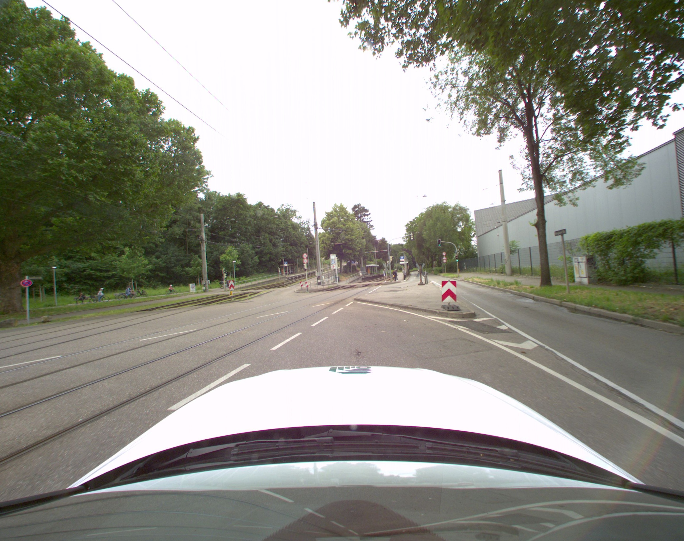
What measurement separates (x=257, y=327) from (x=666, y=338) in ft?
31.8

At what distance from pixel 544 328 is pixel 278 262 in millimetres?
69157

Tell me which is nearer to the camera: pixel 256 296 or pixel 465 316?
pixel 465 316

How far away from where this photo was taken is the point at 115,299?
1151 inches

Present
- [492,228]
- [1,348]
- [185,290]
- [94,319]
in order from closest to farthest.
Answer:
[1,348] → [94,319] → [185,290] → [492,228]

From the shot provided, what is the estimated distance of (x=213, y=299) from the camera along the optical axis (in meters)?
25.7

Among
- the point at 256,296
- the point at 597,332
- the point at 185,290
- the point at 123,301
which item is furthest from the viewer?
the point at 185,290

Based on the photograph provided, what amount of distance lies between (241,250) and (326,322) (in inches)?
1953

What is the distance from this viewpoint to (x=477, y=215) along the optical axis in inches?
2069

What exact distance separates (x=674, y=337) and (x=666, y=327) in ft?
2.34

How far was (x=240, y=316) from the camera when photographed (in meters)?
11.2

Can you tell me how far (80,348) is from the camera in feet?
22.8

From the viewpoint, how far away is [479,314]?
27.7 feet

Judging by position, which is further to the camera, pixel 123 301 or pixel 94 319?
pixel 123 301

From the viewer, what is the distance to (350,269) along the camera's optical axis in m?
64.5

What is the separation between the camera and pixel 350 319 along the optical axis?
27.3 feet

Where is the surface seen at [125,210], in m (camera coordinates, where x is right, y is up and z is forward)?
(-18.48, 4.86, 21.39)

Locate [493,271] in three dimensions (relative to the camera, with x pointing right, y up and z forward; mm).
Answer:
(19219, -378, 33439)

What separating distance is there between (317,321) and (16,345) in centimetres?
983

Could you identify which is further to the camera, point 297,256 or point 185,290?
point 297,256

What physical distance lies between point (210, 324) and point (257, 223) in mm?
52842

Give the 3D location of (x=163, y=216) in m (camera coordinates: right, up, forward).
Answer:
(-18.63, 5.26, 26.03)

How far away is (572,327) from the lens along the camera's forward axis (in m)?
6.34
